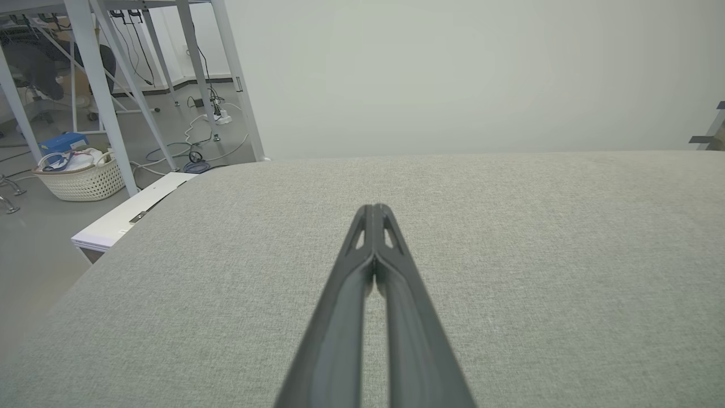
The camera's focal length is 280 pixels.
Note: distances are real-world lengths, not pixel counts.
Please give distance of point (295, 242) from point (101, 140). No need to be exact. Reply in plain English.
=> roughly 2168 millimetres
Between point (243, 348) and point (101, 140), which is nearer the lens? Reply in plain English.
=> The nearer one is point (243, 348).
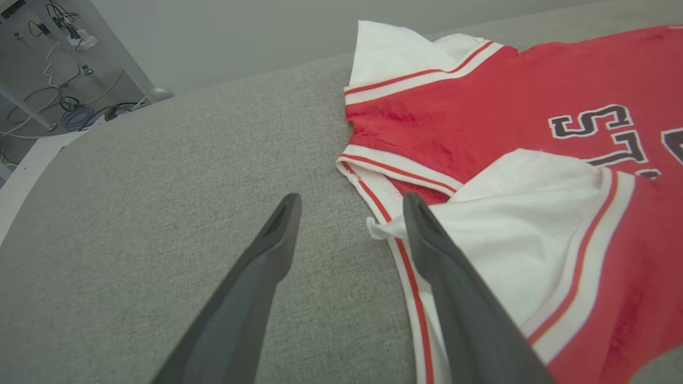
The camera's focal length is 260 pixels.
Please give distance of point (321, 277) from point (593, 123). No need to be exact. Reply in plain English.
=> roughly 227 millimetres
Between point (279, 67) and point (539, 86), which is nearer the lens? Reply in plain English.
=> The nearer one is point (539, 86).
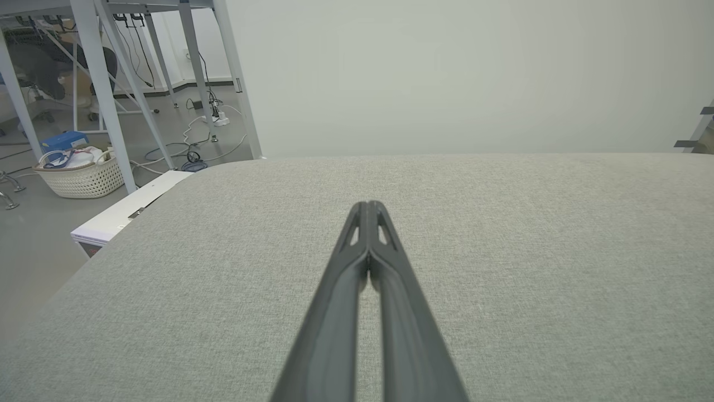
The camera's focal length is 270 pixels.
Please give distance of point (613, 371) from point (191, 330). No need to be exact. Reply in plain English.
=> roughly 324 millimetres
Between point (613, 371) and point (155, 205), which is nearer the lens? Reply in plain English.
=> The nearer one is point (613, 371).
